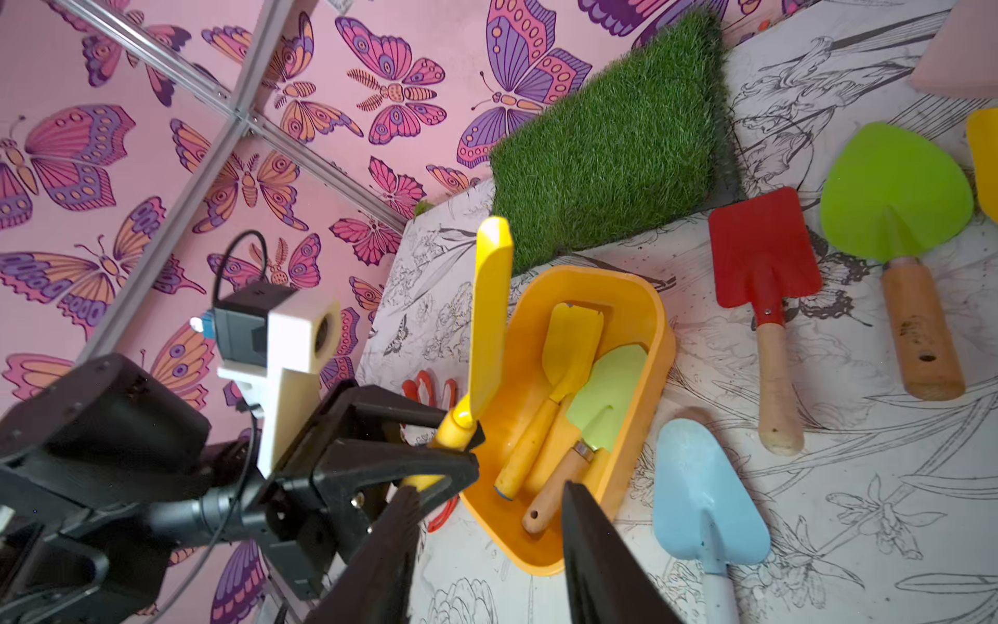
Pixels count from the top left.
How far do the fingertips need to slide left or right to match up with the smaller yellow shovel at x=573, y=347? 0.086 m to the right
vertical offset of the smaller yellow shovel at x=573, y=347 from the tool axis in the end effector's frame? 0.117 m down
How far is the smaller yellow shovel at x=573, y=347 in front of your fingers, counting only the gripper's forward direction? ~0.256 m
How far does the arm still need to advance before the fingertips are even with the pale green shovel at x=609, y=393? ~0.206 m
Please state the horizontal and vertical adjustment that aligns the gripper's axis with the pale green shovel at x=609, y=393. 0.113 m to the right, 0.134 m down
